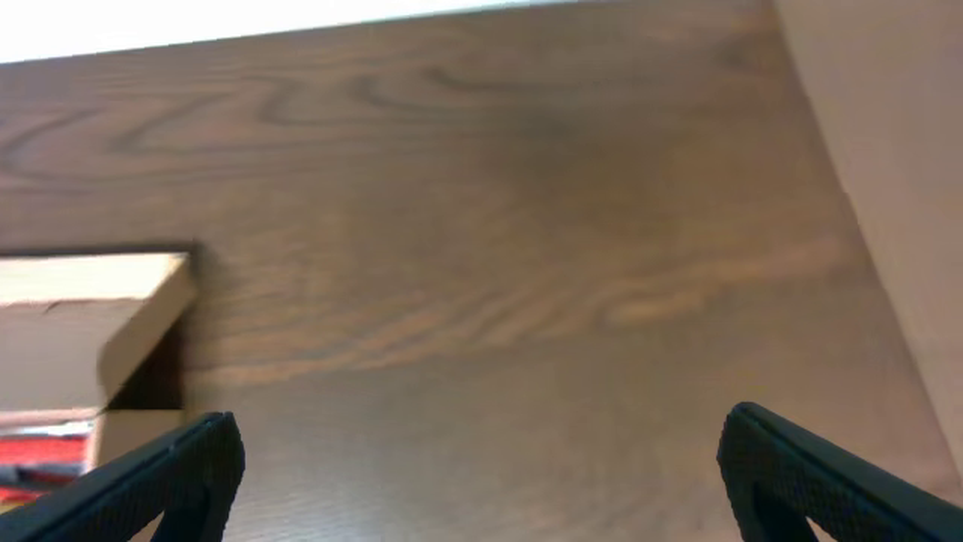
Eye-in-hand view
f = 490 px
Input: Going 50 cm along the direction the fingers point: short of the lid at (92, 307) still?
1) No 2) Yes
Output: 1
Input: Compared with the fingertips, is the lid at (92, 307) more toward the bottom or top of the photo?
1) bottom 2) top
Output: 2
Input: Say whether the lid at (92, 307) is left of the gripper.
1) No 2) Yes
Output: 2
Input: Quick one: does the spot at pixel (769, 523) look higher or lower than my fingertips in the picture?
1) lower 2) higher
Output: 1
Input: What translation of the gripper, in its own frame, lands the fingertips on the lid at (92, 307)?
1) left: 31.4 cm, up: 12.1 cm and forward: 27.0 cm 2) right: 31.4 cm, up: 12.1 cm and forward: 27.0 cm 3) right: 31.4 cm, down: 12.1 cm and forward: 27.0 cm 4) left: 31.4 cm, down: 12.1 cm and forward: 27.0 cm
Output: 4
